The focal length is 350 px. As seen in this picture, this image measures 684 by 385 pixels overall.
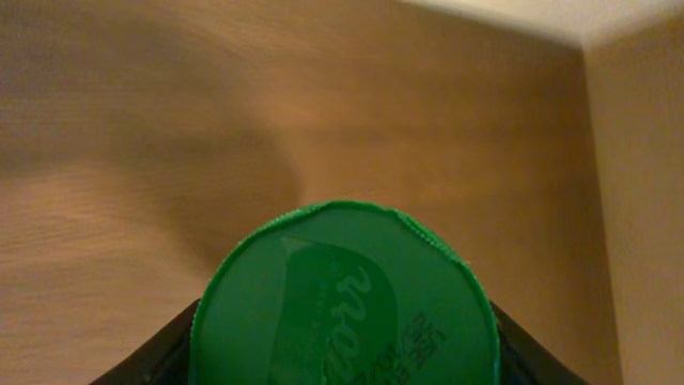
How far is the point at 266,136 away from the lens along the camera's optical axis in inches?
7.44

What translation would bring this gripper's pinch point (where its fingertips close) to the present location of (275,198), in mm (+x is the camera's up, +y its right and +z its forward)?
(31, -34, 93)

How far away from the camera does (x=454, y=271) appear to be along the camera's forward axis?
0.216ft

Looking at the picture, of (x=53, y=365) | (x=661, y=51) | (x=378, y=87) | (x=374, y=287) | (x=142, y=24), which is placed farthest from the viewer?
(x=661, y=51)

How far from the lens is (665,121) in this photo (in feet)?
1.140

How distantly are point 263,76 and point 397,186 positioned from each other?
11.0 cm

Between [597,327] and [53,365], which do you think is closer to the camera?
[53,365]

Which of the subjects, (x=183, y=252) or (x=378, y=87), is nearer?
(x=183, y=252)

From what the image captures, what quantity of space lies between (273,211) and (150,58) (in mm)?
94

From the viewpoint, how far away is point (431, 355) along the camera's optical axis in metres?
0.062

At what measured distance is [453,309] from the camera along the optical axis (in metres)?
0.064

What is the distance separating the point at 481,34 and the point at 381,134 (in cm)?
15.5

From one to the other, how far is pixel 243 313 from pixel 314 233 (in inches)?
0.79

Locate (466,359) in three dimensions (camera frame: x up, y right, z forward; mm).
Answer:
(-30, 23, 61)

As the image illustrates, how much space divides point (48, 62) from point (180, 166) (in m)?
0.065

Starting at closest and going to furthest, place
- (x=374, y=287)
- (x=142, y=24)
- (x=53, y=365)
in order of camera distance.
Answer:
(x=374, y=287)
(x=53, y=365)
(x=142, y=24)

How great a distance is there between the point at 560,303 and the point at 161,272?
34.8cm

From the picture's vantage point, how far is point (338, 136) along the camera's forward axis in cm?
21.3

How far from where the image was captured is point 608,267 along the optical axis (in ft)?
1.282

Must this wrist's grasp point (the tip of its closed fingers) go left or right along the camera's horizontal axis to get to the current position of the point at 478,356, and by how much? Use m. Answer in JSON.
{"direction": "right", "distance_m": 0.026}

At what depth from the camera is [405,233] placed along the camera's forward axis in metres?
0.068

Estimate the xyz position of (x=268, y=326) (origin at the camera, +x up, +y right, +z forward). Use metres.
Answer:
(-0.025, -0.013, 0.064)

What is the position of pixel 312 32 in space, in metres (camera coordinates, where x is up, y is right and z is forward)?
(0.096, -0.016, 0.210)

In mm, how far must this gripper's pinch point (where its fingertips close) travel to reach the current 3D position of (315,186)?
114

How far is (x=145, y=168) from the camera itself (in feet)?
0.515

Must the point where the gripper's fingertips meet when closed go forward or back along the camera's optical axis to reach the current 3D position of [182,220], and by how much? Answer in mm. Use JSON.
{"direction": "forward", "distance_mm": 68}

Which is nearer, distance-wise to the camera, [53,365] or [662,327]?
[53,365]
